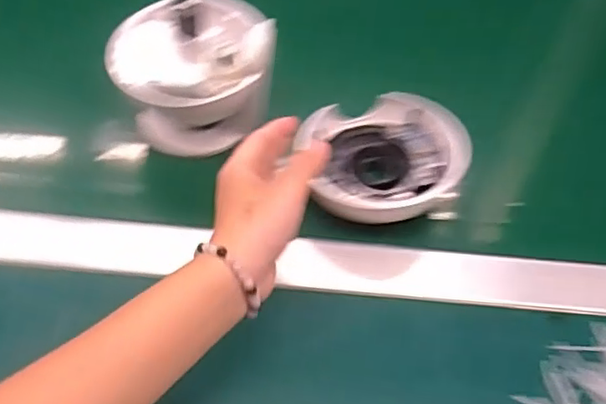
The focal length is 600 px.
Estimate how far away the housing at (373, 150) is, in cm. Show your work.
Edges: (295, 146), (473, 146)
True size ≈ 13.8 cm
Size in the image = 473 - 295 = 178 px
Distance from the camera = focal length · true size / size in the image = 600 · 13.8 / 178 = 46.5 cm
